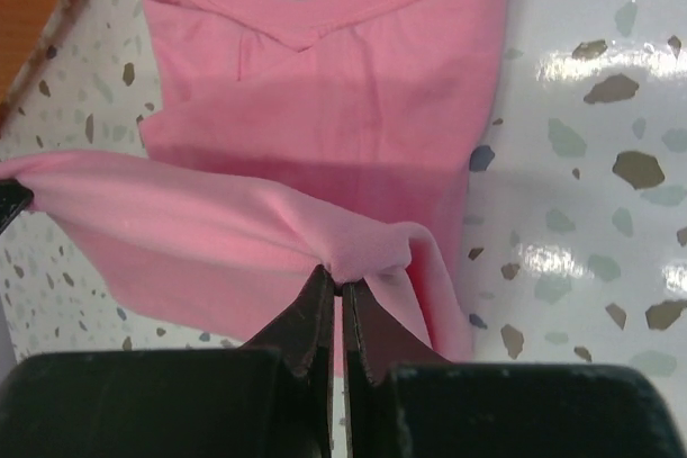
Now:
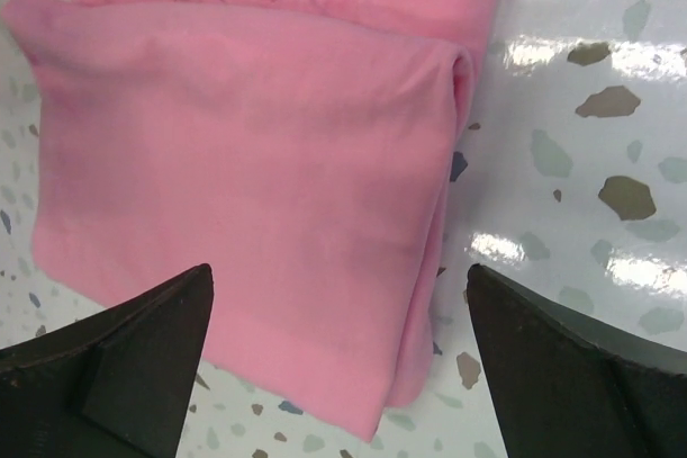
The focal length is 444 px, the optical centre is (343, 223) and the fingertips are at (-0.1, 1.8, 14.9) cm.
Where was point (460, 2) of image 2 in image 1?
[474, 21]
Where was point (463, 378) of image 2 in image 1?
[509, 349]
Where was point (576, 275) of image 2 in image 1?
[601, 243]
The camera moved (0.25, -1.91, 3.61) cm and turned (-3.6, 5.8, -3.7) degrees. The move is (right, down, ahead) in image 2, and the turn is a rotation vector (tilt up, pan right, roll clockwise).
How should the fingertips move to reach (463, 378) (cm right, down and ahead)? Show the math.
In image 1: (509, 349)
Lens distortion: small
Corrected for the turn = (509, 349) rotated by (3.6, -5.8, 3.7) degrees = (450, 324)
Disparity in y = 324 - 378 = -54 px
Pixels from centre = 324 - 223 = 101 px
Depth = (focal length * move down - pixels from centre * move ahead) / disparity = (444 * (-1.91) - 101 * 3.61) / (-54) = (-848.04 - 364.61) / (-54) = -1212.65 / (-54) = 22.5 cm
Right of the camera = (x - centre x) * depth / focal length = (463 - 343) * 22.5 / 444 = 6.1 cm
Down from the camera = (y - centre y) * depth / focal length = (378 - 223) * 22.5 / 444 = 7.9 cm
From the fingertips = (right, down, depth) - fingertips = (6.1, 7.9, 22.5) - (-0.1, 1.8, 14.9) = (6.2, 6.1, 7.6) cm
Is that point where the fingertips would close? no
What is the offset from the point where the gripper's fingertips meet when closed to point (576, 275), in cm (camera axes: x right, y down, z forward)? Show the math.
In image 1: (601, 243)
Lens distortion: small
Corrected for the turn = (601, 243) rotated by (3.6, -5.8, 3.7) degrees = (543, 229)
Disparity in y = 229 - 275 = -46 px
Pixels from centre = 229 - 223 = 6 px
Depth = (focal length * move down - pixels from centre * move ahead) / disparity = (444 * (-1.91) - 6 * 3.61) / (-46) = (-848.04 - 21.66) / (-46) = -869.7 / (-46) = 18.9 cm
Right of the camera = (x - centre x) * depth / focal length = (576 - 343) * 18.9 / 444 = 9.9 cm
Down from the camera = (y - centre y) * depth / focal length = (275 - 223) * 18.9 / 444 = 2.2 cm
From the fingertips = (right, down, depth) - fingertips = (9.9, 2.2, 18.9) - (-0.1, 1.8, 14.9) = (10.0, 0.4, 4.0) cm
Is that point where the fingertips would close? no
